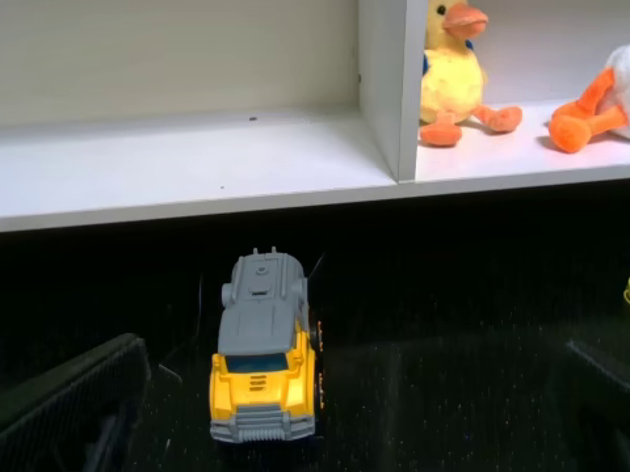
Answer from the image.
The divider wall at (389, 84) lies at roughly 295 mm from the camera.
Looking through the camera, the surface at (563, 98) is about 427 mm away.
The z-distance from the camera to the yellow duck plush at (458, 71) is 351 mm.
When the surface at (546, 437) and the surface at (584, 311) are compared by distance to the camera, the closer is the surface at (546, 437).
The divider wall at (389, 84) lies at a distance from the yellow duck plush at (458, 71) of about 94 mm.
